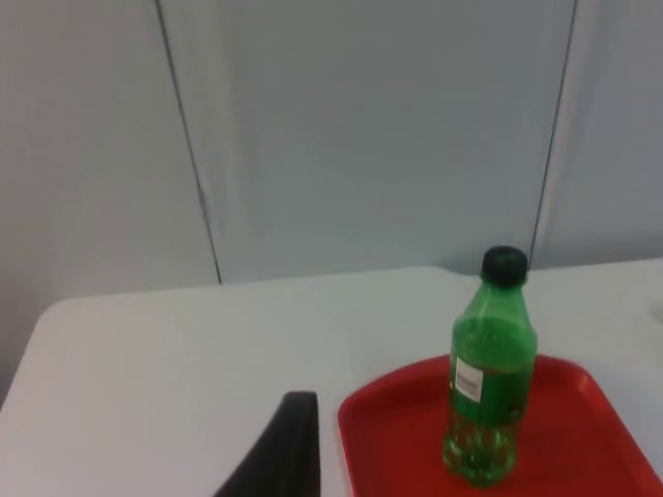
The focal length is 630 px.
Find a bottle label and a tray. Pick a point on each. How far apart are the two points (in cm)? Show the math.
Bottle label: at (491, 399), depth ~ 47.0 cm
Tray: at (576, 449), depth ~ 57.8 cm
Gap in the image plane ~ 12.4 cm
Depth gap = 57.8 - 47.0 = 10.8 cm
Total distance = sqrt(gap in the image plane**2 + depth gap**2) = sqrt(12.4**2 + 10.8**2) = 16.4 cm
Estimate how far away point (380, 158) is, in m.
0.69
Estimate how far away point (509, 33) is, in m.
0.62
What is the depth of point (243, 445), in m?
0.59
